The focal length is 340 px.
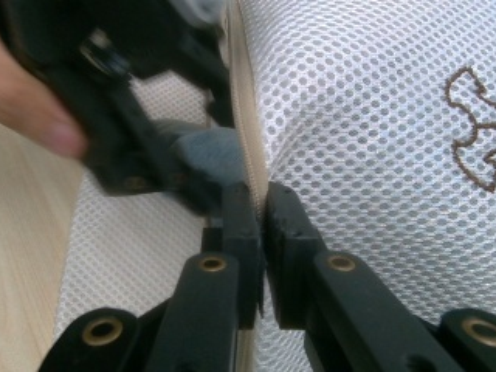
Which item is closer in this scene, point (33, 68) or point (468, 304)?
point (33, 68)

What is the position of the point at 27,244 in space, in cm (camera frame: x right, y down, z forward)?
(-13.0, 3.4, 18.9)

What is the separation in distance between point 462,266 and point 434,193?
31 millimetres

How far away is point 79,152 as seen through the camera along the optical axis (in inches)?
4.73

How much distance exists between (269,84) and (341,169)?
4.0 cm

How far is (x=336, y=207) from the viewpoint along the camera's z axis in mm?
125

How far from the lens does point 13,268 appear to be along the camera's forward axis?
0.183 meters

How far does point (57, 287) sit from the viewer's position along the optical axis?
18.3 centimetres

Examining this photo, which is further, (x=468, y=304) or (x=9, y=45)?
(x=468, y=304)

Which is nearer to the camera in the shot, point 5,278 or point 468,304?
point 468,304

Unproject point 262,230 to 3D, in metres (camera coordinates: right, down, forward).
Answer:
(0.004, 0.012, 0.096)

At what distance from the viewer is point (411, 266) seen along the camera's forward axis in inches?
5.31

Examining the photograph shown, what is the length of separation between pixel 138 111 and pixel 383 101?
0.093 metres

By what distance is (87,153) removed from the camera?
0.121 m

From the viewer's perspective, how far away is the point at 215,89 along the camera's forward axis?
0.574 ft

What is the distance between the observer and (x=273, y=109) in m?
0.113

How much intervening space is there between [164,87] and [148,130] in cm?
8.9
